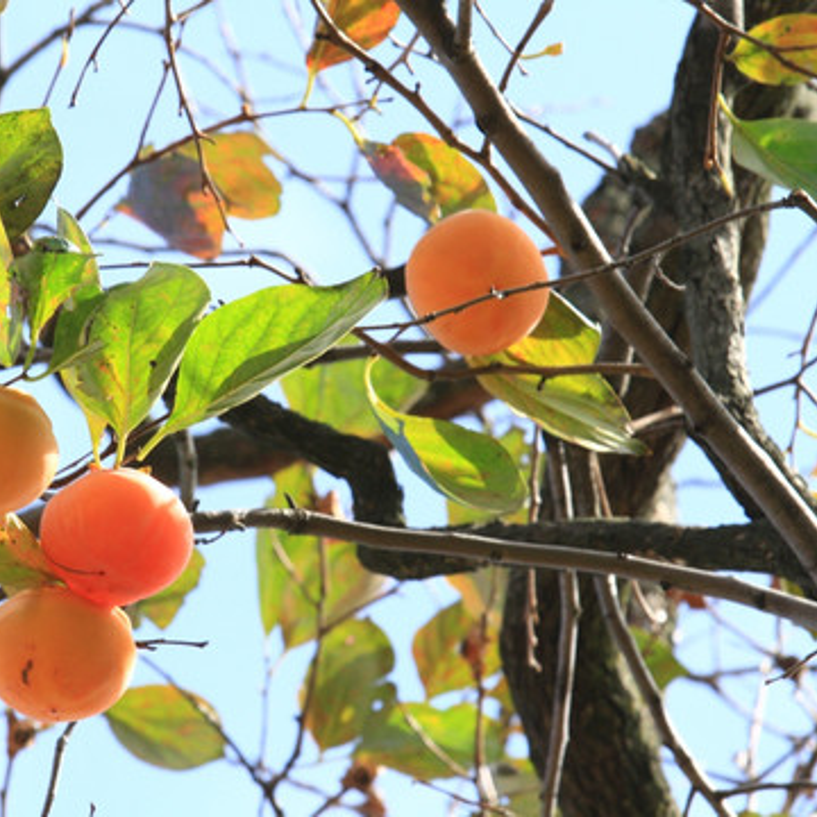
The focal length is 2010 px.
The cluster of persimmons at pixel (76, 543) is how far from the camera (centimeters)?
80.2
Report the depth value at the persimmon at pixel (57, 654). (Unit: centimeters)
80.7
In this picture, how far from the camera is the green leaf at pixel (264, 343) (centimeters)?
81.2
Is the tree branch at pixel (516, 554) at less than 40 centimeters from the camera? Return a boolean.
False
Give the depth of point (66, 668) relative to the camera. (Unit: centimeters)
80.8
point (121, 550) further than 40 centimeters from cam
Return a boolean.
True
